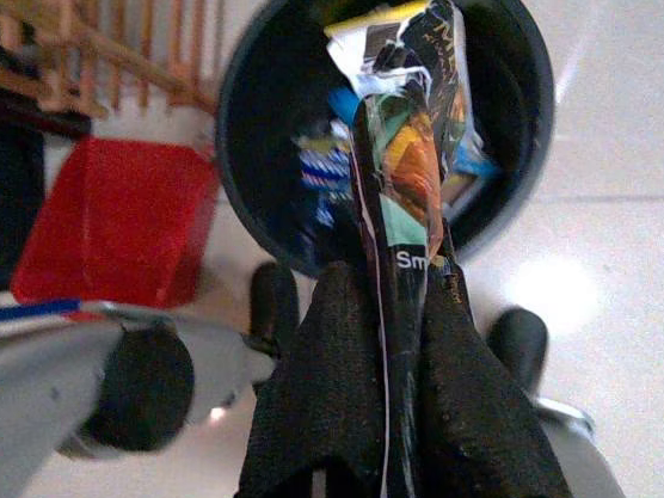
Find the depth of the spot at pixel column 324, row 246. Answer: About 45 cm
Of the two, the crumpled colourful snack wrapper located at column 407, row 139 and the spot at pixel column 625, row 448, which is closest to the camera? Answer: The crumpled colourful snack wrapper located at column 407, row 139
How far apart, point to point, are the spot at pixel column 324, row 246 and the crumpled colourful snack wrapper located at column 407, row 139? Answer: About 35 cm
